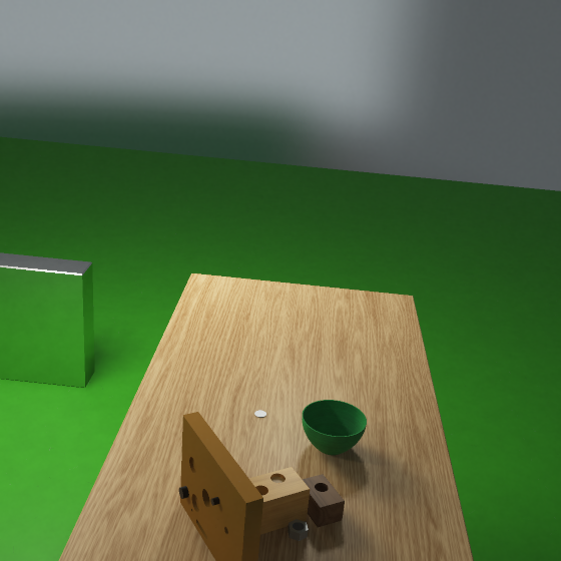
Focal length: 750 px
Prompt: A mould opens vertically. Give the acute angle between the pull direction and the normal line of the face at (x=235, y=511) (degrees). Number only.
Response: 90

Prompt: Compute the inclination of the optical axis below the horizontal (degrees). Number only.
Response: 23

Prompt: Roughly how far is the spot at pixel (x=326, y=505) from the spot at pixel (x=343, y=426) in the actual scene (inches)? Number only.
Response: 9

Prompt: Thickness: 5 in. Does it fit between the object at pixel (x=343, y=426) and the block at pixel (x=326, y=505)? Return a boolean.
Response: False

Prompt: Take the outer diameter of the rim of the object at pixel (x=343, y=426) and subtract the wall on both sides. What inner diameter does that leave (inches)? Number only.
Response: 4

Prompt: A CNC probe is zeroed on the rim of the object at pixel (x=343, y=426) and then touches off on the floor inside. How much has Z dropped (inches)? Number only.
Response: 2

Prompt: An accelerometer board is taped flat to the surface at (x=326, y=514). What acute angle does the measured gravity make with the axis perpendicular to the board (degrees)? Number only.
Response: 90

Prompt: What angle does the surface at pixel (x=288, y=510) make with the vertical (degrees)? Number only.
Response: 0

